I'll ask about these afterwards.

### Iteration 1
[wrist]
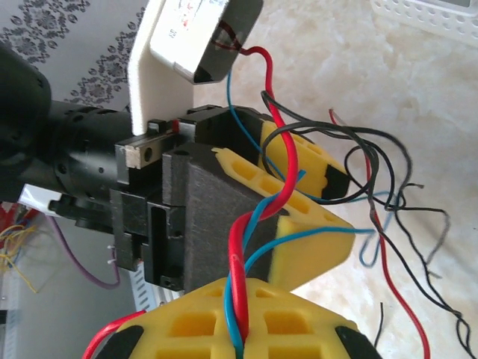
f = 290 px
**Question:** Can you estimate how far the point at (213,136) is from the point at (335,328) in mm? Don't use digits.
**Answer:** One hundred fourteen millimetres


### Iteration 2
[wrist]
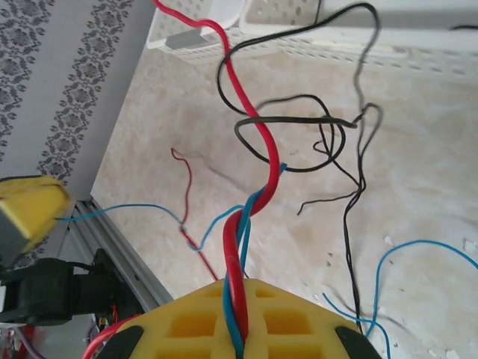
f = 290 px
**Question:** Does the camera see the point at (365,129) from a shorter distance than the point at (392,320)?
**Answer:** No


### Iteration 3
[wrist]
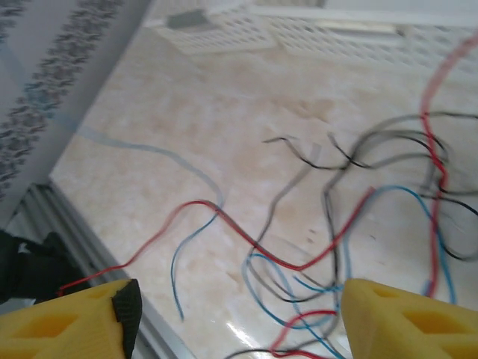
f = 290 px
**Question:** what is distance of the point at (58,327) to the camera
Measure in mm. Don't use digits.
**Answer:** Seventy-three millimetres

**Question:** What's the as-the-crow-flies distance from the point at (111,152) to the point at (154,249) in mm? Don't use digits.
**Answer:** Two hundred thirty-three millimetres

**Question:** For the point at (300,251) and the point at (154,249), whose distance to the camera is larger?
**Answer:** The point at (154,249)


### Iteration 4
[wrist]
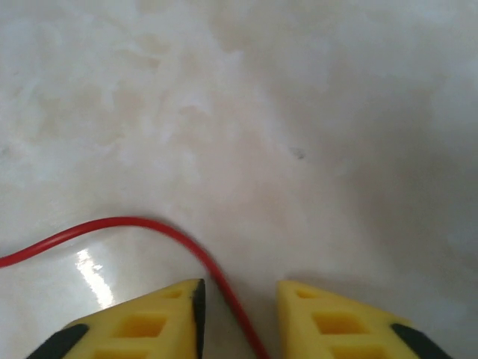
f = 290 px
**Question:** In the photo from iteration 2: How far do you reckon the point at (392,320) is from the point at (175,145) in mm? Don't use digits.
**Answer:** Three hundred seventy-one millimetres

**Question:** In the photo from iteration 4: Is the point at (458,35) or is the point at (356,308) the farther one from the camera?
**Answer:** The point at (458,35)

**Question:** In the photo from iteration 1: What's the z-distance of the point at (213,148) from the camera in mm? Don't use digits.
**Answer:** One hundred nineteen millimetres

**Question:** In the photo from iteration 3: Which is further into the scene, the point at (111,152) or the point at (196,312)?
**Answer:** The point at (111,152)

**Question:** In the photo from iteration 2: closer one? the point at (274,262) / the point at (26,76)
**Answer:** The point at (274,262)

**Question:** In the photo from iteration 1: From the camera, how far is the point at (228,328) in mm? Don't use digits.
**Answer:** Sixty-three millimetres

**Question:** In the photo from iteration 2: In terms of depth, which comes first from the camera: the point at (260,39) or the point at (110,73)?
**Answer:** The point at (260,39)

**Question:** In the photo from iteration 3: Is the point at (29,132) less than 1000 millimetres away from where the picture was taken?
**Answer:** Yes

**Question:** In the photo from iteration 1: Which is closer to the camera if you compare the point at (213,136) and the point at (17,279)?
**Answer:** The point at (213,136)

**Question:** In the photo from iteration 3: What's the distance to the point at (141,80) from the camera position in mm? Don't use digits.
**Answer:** Five hundred fifty millimetres

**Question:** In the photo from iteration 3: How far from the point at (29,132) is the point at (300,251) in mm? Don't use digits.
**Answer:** Six hundred forty-seven millimetres

